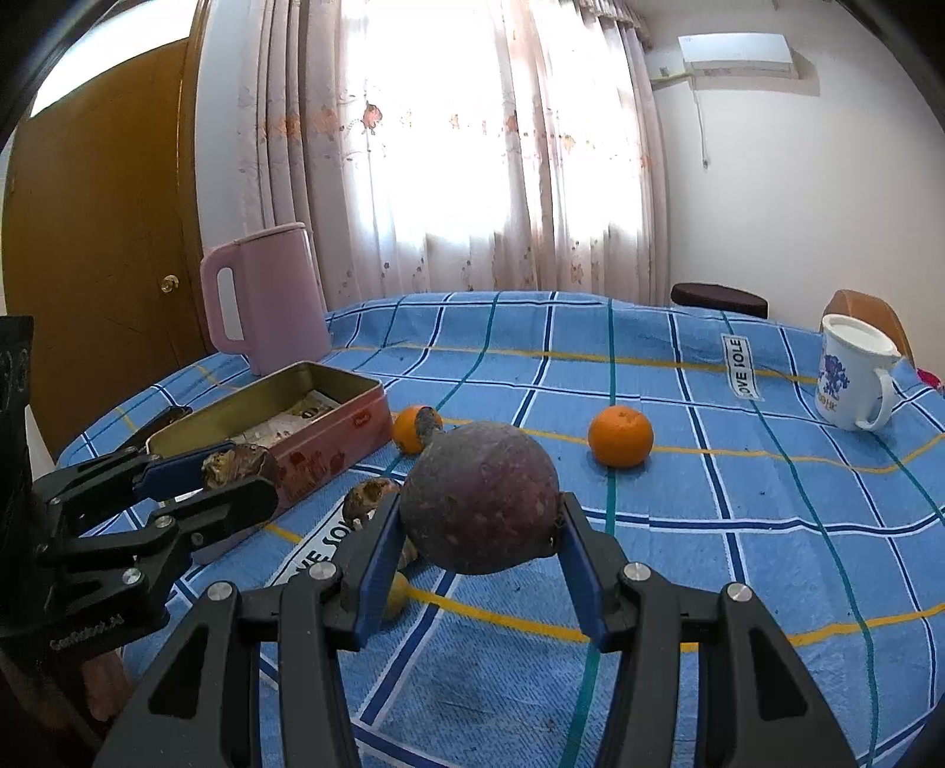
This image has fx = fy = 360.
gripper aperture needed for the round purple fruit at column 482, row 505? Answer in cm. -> 4.8 centimetres.
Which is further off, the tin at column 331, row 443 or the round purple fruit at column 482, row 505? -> The tin.
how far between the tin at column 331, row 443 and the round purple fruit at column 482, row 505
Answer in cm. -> 18.9 centimetres.
